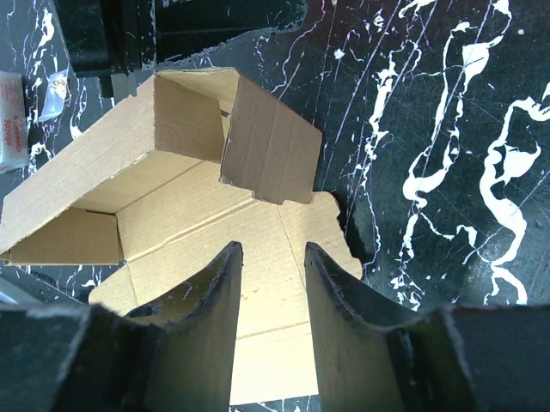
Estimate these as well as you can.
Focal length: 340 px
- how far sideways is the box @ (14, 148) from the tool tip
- left 304 millimetres
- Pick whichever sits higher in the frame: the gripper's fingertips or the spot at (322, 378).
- the gripper's fingertips
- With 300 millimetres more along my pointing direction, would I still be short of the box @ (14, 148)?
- no
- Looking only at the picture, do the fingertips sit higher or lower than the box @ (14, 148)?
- lower
